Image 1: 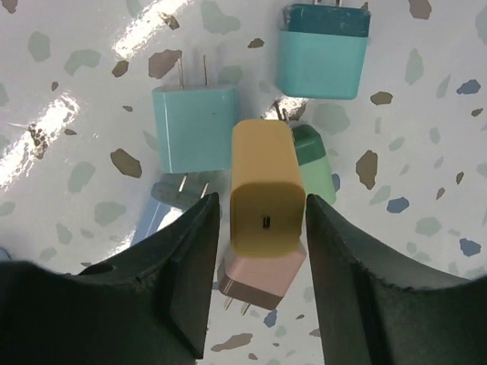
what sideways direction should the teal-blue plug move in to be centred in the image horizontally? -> left
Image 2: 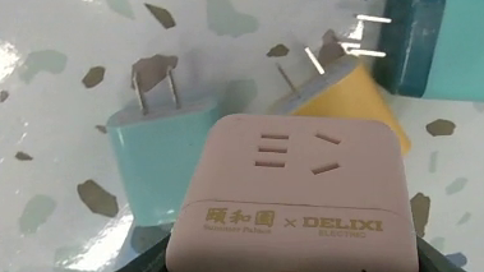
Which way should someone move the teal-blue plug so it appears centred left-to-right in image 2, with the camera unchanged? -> left
